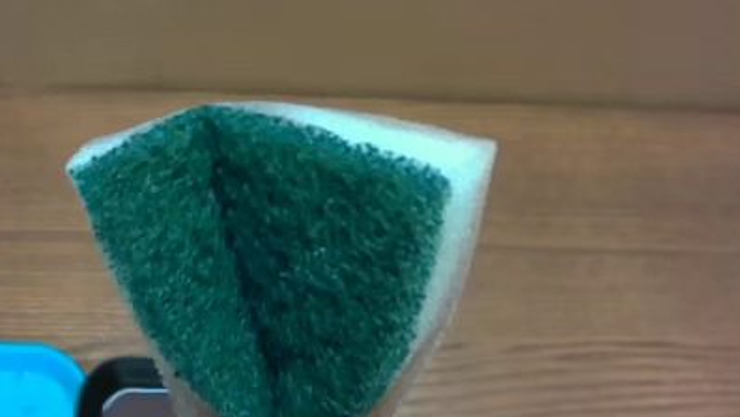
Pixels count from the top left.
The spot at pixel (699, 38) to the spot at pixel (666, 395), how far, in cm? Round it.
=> 33 cm
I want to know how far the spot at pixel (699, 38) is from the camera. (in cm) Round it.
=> 60 cm
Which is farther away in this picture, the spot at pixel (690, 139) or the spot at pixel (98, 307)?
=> the spot at pixel (690, 139)
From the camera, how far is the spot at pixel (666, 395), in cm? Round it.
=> 48 cm
